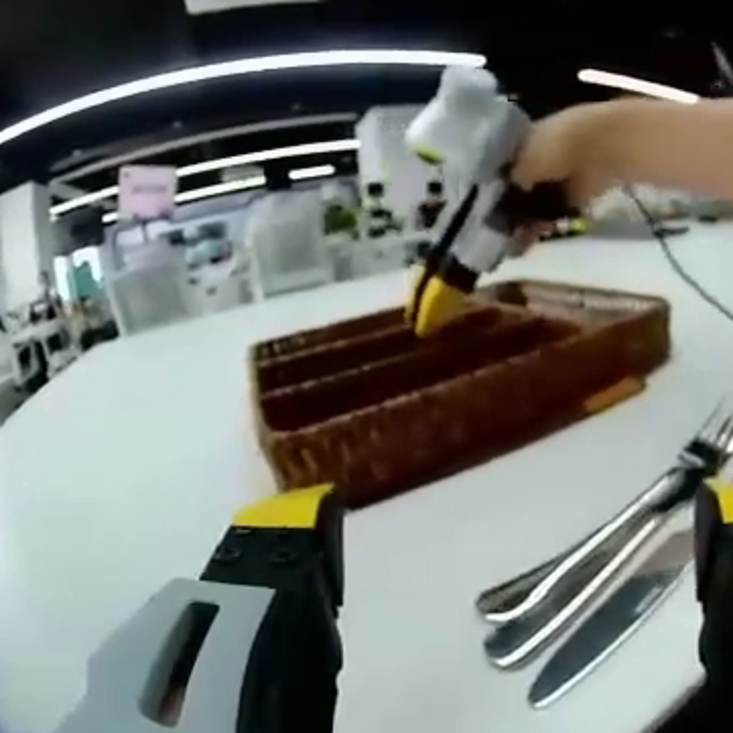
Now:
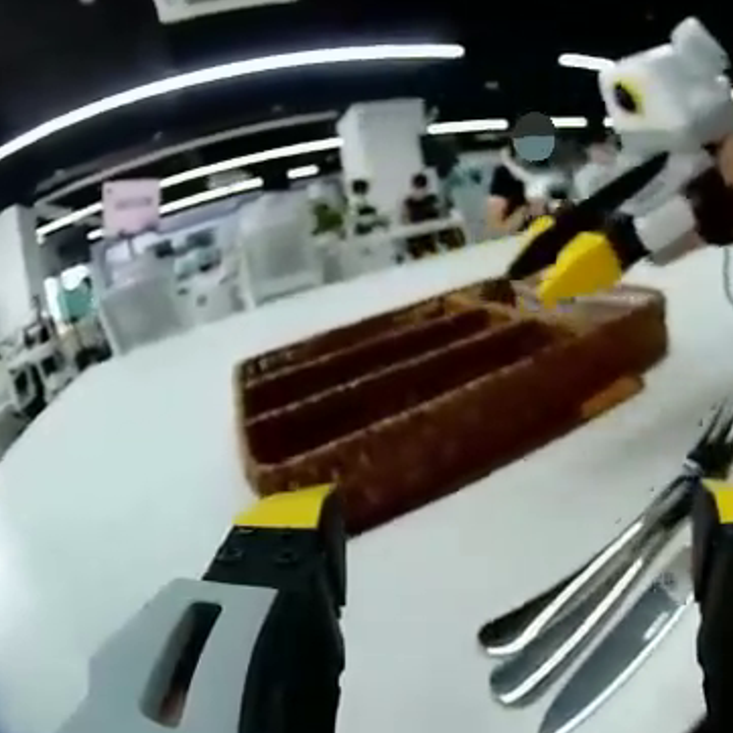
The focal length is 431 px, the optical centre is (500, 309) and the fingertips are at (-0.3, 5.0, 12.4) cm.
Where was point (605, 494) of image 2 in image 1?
[603, 480]
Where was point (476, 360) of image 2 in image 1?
[485, 351]
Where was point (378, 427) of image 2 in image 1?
[391, 404]
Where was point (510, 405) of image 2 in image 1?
[517, 393]
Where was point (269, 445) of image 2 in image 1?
[283, 417]
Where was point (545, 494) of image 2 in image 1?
[546, 476]
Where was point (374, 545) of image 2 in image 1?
[377, 518]
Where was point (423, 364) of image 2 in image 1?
[434, 353]
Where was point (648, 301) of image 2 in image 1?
[653, 308]
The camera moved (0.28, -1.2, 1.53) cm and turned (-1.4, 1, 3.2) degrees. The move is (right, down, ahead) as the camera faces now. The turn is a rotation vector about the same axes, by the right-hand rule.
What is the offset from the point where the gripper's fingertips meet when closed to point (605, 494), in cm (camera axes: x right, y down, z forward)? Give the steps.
Same point in image 1: (603, 480)
Lens distortion: too large to triangulate
Estimated depth: about 20.8 cm
Right of the camera: about 5.5 cm
Down from the camera: about 9.7 cm
Offset = (right, down, depth) - fingertips = (5.5, 9.7, 20.8) - (-0.3, 5.0, 12.4) = (5.8, 4.7, 8.4) cm
Is that point where the fingertips would close? no
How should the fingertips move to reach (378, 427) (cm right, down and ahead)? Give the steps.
Same point in image 1: (391, 404)
Lens distortion: too large to triangulate
Estimated depth: about 21.3 cm
Right of the camera: about -6.4 cm
Down from the camera: about 6.1 cm
Offset = (right, down, depth) - fingertips = (-6.4, 6.1, 21.3) - (-0.3, 5.0, 12.4) = (-6.1, 1.1, 8.9) cm
Is that point where the fingertips would close? no
